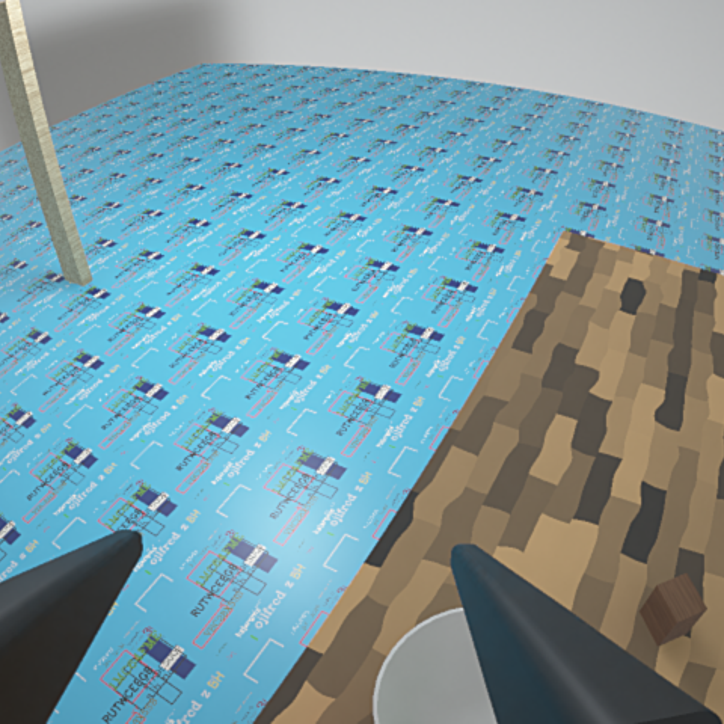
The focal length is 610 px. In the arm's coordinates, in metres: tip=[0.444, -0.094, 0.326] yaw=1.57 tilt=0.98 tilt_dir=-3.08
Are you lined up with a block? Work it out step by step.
Block: pixel (671, 610)
Where the gripper would land if lowered straight down: below the picture
Gap right in the picture: about 0.273 m
Gap up in the picture: about 0.125 m
Picture right, in the arm's axes = (cos(yaw), sin(yaw)) = (cos(1.57), sin(1.57)) = (0.001, 1.000)
Picture up, in the arm's axes = (-sin(yaw), cos(yaw)) = (-1.000, 0.001)
Move = gap right * picture right + gap up * picture up = 0.273 * (0.001, 1.000) + 0.125 * (-1.000, 0.001) = (-0.125, 0.273) m
New position = tip + move = (0.444, -0.094) + (-0.125, 0.273) = (0.319, 0.179) m
Length of the move = sqrt((-0.125)^2 + 0.273^2) = 0.300 m
Lined up (within 0.02 m)? 0.300 >= 0.02, so no
